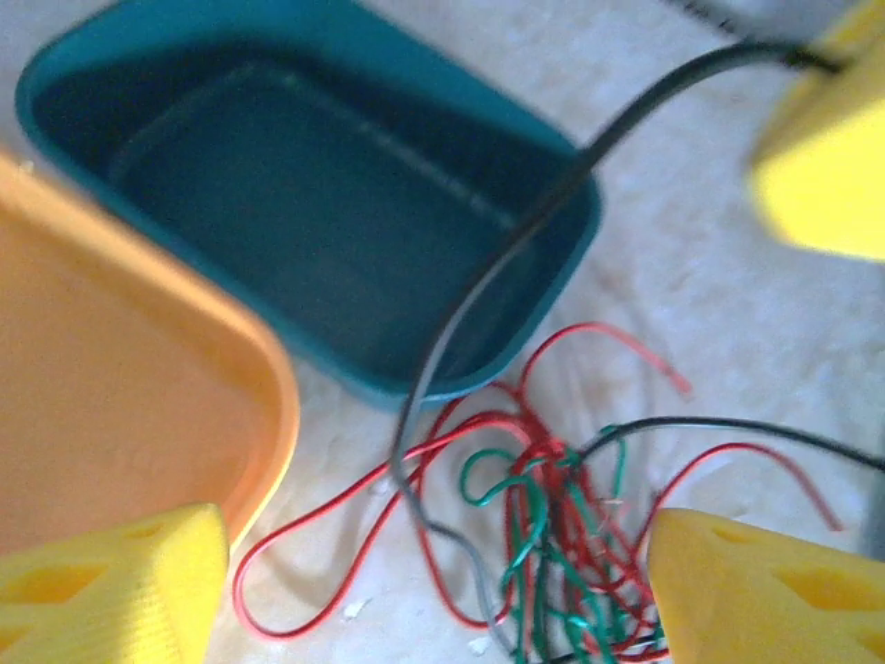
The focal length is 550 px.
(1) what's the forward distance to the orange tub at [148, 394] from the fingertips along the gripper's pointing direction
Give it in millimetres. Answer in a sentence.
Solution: Along the gripper's pointing direction, the orange tub at [148, 394] lies ahead of the fingertips by 134 millimetres.
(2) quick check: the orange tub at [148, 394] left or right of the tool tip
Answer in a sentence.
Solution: To grasp the orange tub at [148, 394], the jaws have to slide left.
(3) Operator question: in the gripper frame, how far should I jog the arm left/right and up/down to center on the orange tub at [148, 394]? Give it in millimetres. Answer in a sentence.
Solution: To center the orange tub at [148, 394] on the tool axis, the gripper moves 128 millimetres left and 57 millimetres down.
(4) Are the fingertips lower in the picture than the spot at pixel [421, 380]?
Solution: Yes.
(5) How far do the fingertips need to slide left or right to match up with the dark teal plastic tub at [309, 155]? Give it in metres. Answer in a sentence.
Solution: The left/right gap between the gripper fingers and the dark teal plastic tub at [309, 155] measures 0.073 metres left.
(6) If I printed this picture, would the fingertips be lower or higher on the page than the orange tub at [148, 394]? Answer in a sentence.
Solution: The fingertips are lower in the picture.
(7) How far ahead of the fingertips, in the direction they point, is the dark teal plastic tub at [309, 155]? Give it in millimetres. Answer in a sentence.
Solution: Moving straight along its axis, the tool tip reaches the level of the dark teal plastic tub at [309, 155] after 252 millimetres.
